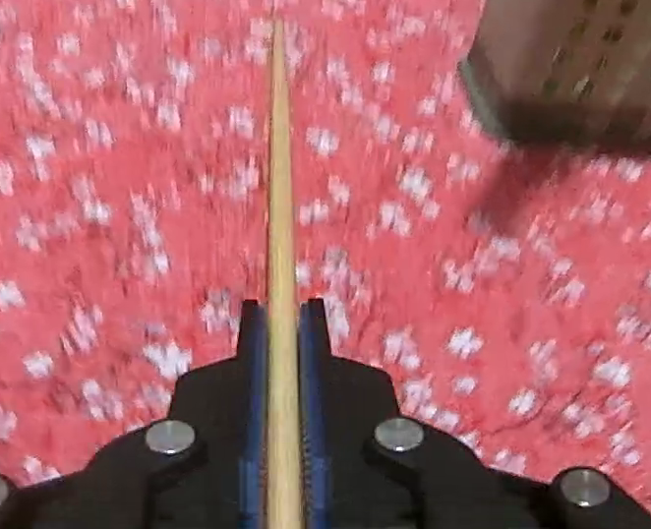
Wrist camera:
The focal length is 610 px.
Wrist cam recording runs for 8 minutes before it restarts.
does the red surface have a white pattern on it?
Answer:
Yes, white flower-like spots
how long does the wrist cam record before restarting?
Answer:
8 minutes
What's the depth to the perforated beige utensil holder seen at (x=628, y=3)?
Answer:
The perforated beige utensil holder seen at (x=628, y=3) sits about 7.5 inches away.
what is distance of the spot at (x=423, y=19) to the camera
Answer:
11.4 inches from the camera.
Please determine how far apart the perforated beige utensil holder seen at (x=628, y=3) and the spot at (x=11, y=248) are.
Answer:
9.3 inches
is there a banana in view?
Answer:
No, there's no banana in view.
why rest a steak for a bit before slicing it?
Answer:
Resting helps the meat hold on to more of its juices when you cut it.
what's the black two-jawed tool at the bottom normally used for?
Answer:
Gripping and holding objects
